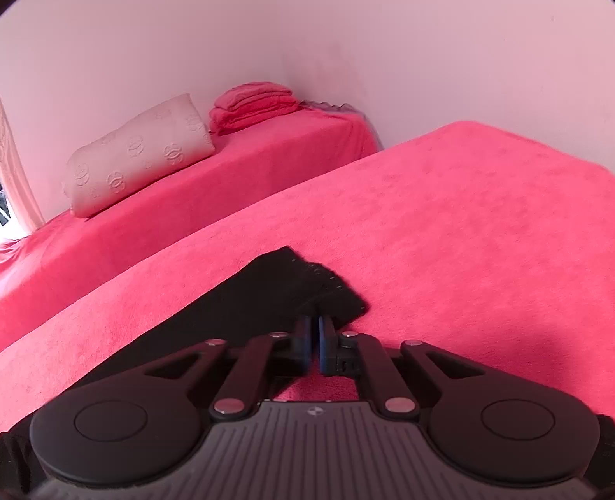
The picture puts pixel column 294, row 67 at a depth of 1080 mm.
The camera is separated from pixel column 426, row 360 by 75 mm.
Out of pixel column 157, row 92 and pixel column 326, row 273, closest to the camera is pixel column 326, row 273.
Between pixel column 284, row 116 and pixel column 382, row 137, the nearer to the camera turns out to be pixel column 382, row 137.
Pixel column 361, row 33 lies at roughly 634 mm from the camera.
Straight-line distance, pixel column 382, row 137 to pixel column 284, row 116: 384 mm.
